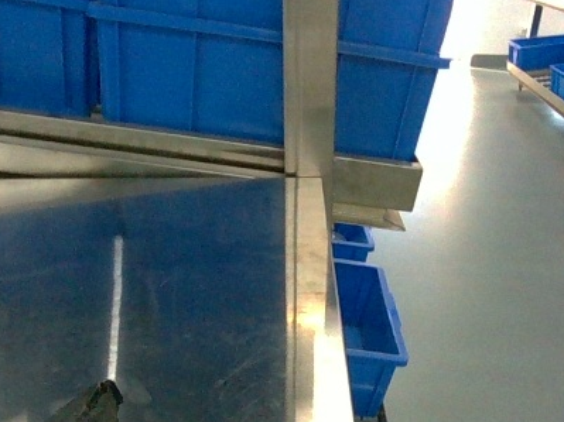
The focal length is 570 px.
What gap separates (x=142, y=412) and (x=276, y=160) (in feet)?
1.556

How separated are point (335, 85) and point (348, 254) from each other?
814mm

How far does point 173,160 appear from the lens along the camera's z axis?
78.3 cm

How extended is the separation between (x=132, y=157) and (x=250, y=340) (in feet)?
1.360

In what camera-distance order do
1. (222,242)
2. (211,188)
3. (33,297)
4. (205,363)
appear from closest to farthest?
(205,363), (33,297), (222,242), (211,188)

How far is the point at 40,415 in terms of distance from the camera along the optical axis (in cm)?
37.1

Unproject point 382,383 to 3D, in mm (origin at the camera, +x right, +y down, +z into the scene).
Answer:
(192, 333, 1057)

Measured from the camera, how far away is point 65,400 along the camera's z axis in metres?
0.384

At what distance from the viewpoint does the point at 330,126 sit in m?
0.724

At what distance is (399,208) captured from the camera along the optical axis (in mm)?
826

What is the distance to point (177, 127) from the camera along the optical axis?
820 millimetres

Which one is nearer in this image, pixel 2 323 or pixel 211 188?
pixel 2 323

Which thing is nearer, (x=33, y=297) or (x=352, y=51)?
(x=33, y=297)

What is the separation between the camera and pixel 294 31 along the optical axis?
67.7 cm

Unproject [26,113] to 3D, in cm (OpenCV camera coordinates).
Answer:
(-34.5, -13.0, 78.1)

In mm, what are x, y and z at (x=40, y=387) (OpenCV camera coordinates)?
(-174, 127, 396)

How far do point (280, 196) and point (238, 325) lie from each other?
0.265m

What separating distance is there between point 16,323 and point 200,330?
0.506 feet

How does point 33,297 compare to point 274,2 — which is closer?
point 33,297

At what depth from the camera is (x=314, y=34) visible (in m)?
0.678

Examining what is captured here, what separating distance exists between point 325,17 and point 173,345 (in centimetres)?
42.2

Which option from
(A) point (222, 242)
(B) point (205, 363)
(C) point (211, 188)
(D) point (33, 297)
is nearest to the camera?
(B) point (205, 363)

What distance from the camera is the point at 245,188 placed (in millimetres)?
725
